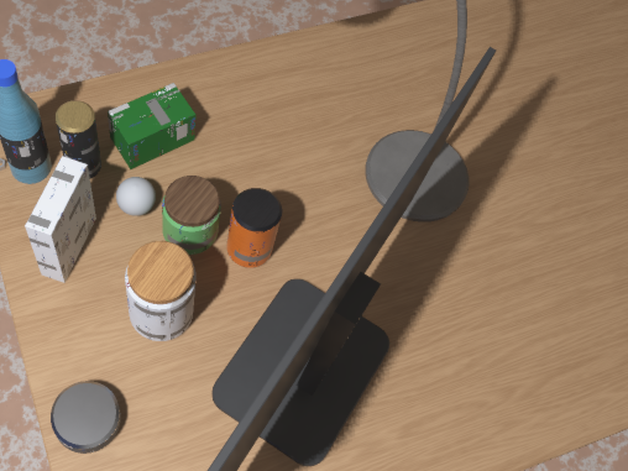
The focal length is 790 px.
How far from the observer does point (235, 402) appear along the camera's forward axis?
1.029m

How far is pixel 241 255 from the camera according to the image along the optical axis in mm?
1094

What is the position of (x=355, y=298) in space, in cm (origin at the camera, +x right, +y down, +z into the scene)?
(4.2, 6.5, 82.7)

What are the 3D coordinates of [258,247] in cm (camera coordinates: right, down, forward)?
(-7.5, 1.7, 106.9)

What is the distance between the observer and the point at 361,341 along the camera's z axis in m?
1.097

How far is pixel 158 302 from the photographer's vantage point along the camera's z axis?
3.075ft

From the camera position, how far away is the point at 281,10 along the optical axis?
2.599 m

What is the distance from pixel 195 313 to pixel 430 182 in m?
0.413

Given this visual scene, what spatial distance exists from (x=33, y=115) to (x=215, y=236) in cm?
30.0

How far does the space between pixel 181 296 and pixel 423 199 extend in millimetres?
434

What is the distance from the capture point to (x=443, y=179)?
1.230 m

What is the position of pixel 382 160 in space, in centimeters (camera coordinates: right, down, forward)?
(10.5, -11.6, 122.9)

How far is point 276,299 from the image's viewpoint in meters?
1.104

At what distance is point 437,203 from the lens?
3.966 ft

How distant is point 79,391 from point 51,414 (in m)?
0.044

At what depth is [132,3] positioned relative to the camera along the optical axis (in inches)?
99.04
